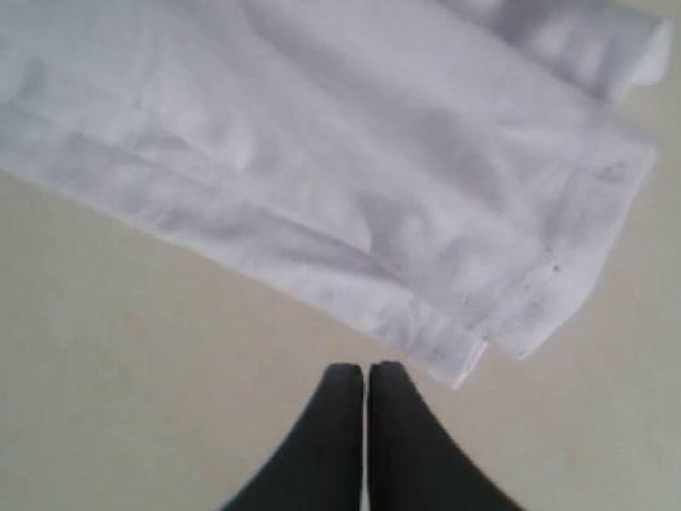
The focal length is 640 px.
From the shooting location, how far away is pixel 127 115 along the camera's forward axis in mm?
260

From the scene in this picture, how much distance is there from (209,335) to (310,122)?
0.305 ft

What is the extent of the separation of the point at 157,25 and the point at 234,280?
0.107m

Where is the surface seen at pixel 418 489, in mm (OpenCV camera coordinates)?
(9, 27, 77)

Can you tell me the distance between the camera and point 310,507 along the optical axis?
7.3 cm

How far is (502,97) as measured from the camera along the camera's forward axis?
9.85 inches

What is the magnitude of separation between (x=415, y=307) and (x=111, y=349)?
4.73 inches

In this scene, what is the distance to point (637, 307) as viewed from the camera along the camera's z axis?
245 millimetres

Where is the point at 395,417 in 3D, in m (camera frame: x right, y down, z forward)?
(0.008, 0.024, 0.095)

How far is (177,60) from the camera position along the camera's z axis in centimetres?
25.9

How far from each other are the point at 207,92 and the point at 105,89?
1.61 inches

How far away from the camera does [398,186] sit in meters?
0.252

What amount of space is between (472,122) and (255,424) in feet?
0.477

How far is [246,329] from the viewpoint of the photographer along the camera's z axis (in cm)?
25.5

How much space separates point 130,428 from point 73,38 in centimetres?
15.6

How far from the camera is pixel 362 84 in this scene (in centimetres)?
25.4

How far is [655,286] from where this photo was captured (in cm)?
24.5

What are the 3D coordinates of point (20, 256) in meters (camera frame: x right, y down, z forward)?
(-0.127, 0.000, 0.262)
